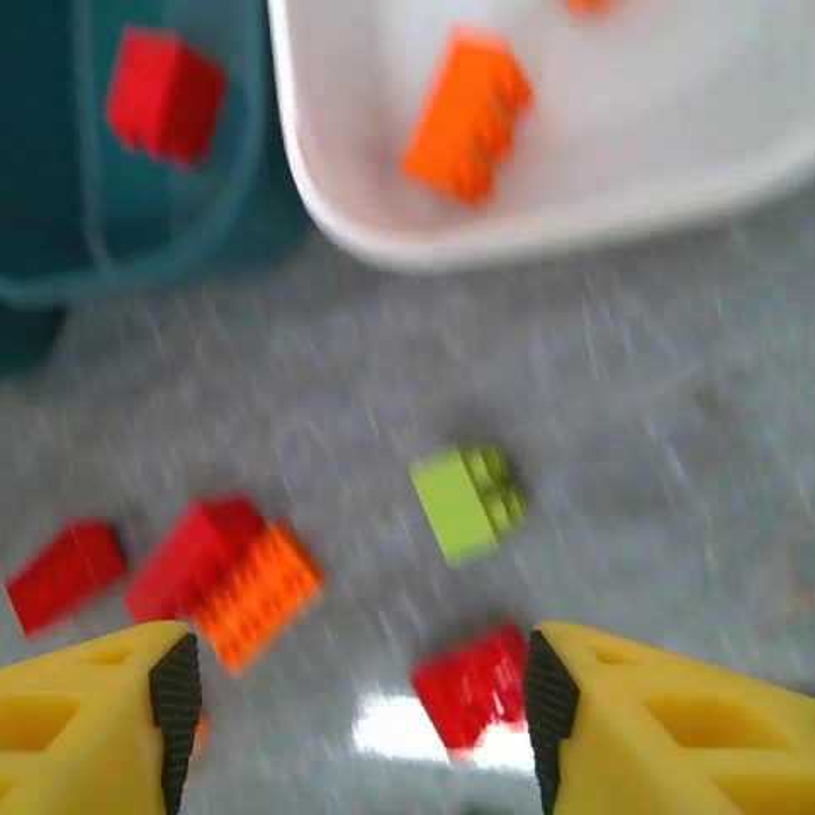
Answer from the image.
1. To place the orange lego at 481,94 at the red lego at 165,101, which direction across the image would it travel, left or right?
left
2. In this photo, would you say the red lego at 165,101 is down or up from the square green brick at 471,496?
up
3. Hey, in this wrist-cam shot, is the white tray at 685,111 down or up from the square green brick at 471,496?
up
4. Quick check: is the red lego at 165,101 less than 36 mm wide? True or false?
false
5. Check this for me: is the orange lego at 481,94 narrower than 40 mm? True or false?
true
